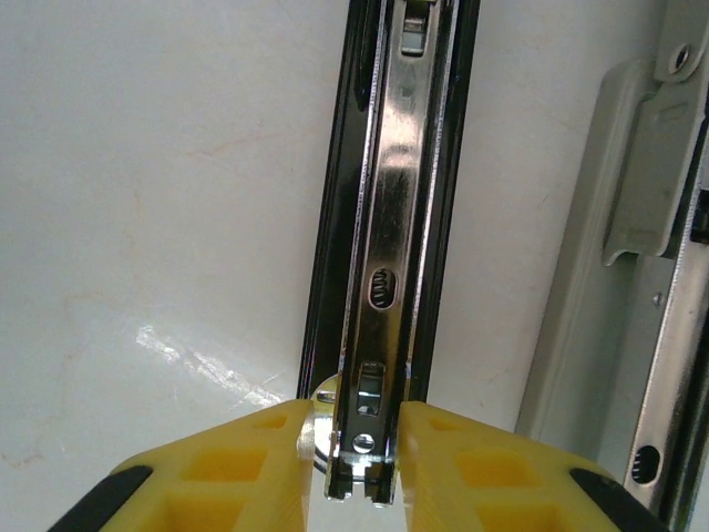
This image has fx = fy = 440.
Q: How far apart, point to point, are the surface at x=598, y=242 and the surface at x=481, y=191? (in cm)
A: 3.2 centimeters
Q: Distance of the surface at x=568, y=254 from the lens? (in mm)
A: 115 millimeters
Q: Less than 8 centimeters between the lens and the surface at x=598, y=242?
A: no
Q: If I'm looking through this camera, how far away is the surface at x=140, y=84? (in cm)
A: 12.2 centimeters
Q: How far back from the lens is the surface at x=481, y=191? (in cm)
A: 11.8 centimeters
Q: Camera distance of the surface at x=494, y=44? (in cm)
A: 11.3 centimeters
